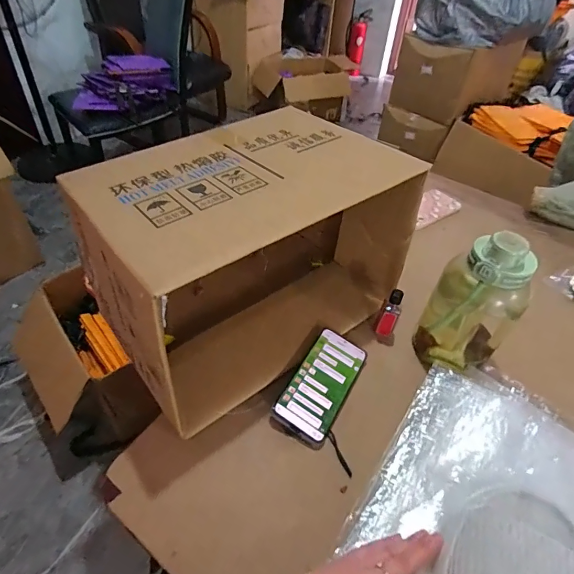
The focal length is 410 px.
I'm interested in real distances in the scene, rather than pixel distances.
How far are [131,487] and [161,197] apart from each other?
343 millimetres

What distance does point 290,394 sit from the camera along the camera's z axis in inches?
21.78

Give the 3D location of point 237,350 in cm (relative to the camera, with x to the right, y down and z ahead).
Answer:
(-7.3, 9.2, 59.5)

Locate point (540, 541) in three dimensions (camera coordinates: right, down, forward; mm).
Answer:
(249, 251, 428)

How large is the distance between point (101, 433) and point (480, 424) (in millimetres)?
1084

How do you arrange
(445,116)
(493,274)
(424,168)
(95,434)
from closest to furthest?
(493,274), (424,168), (95,434), (445,116)

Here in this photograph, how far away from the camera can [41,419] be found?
1.25 metres

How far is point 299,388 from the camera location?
56.1 centimetres

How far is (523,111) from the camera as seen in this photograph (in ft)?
7.28

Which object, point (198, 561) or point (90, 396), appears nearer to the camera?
point (198, 561)

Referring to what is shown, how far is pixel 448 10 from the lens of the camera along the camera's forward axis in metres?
1.99

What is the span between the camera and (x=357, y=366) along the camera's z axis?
60.7 centimetres

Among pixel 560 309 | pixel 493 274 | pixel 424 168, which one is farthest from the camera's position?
pixel 560 309

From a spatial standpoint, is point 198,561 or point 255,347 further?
point 255,347

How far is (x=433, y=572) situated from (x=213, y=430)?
0.926 feet

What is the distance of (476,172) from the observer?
2210mm

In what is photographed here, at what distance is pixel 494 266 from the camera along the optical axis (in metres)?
0.50

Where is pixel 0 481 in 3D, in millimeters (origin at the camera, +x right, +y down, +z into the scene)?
(-812, 549, 1123)

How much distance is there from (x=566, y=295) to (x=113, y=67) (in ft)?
6.02

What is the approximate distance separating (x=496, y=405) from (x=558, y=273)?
40.0cm

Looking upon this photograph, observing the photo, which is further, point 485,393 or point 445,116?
point 445,116

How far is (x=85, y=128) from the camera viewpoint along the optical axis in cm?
173.5

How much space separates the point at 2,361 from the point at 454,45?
8.049ft
